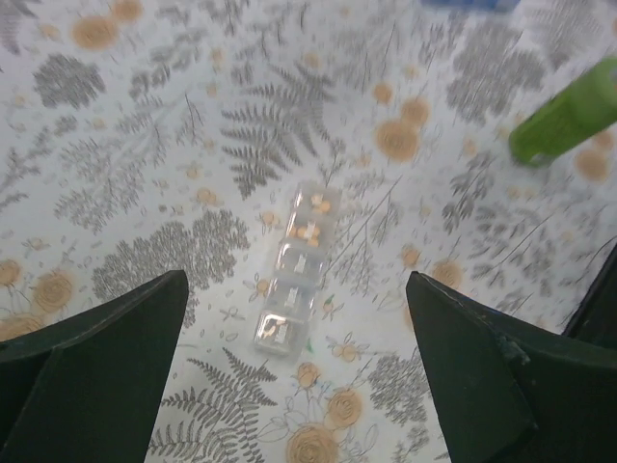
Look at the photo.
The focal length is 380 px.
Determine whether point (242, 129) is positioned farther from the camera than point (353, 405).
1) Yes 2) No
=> 1
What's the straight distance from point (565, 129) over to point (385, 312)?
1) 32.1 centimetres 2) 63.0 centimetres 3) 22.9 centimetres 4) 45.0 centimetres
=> 3
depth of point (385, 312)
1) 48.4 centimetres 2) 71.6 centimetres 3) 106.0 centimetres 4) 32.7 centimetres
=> 4
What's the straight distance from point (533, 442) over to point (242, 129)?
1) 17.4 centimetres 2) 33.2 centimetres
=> 2
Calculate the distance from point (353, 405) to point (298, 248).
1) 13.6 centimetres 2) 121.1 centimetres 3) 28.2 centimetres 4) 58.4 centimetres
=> 1
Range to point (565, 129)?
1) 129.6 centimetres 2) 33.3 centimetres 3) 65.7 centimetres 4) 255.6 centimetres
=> 2
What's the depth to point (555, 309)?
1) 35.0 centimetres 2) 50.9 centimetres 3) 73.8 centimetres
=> 1
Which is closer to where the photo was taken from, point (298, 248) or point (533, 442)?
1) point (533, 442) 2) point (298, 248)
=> 1
